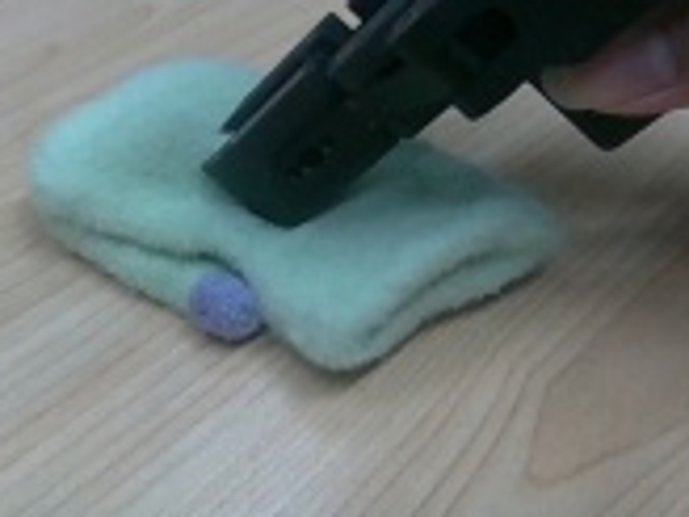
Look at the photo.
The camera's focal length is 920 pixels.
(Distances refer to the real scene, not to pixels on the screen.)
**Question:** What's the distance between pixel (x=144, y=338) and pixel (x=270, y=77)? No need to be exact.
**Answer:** 6 cm

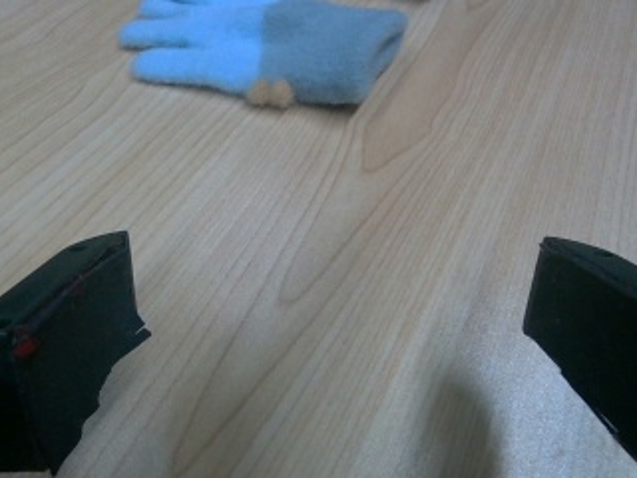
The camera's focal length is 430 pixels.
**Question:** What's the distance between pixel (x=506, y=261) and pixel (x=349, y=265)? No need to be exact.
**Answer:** 5 cm

